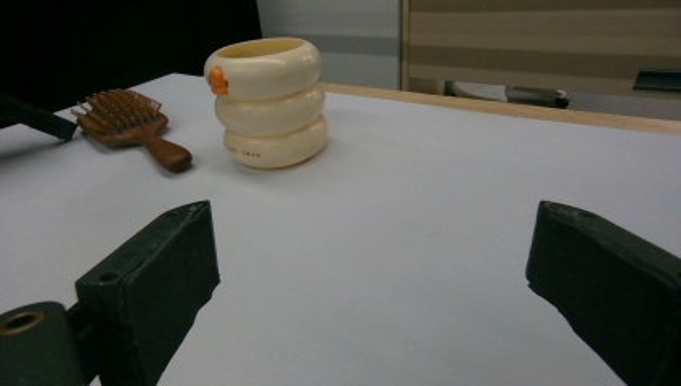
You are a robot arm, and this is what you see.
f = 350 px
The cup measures 9.4 centimeters across.
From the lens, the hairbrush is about 39.8 centimeters away.
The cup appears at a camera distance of 28.9 centimeters.
